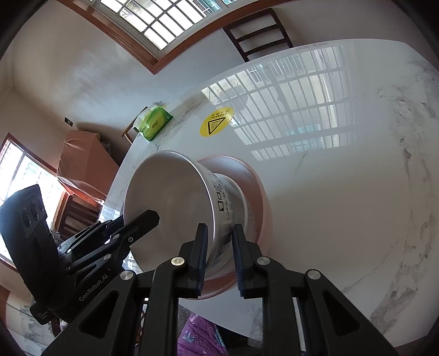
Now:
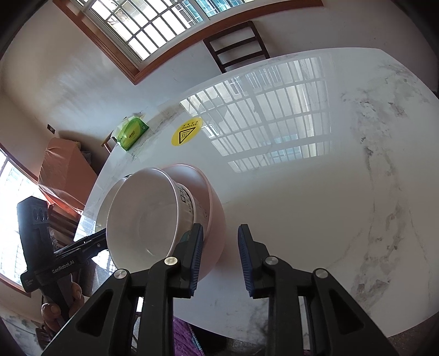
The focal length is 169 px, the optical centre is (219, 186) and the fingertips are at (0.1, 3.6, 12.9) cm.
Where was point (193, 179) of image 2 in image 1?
[240, 172]
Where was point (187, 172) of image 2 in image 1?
[232, 165]
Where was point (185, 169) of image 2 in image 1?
[228, 161]
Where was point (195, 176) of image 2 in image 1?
[242, 168]
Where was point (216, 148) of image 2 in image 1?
[238, 136]
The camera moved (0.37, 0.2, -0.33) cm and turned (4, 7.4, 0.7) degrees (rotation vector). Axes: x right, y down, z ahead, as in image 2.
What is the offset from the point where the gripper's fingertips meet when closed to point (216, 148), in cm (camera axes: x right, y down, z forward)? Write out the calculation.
In image 1: (238, 136)
Lens distortion: small
With the camera's turn undone = (238, 136) rotated by (-4, -7.4, -0.7) degrees = (215, 149)
Shift in x = 215 − 216 = -1 px, too small to triangulate
Depth by eye ≈ 30.8 cm
Right of the camera ≈ -0.5 cm
Down from the camera ≈ -7.1 cm
From the fingertips = (right, down, depth) − fingertips = (-0.5, -7.1, 30.8) − (0.1, 3.6, 12.9) = (-0.6, -10.7, 17.9) cm
Would closing now pinch that exact spot? no
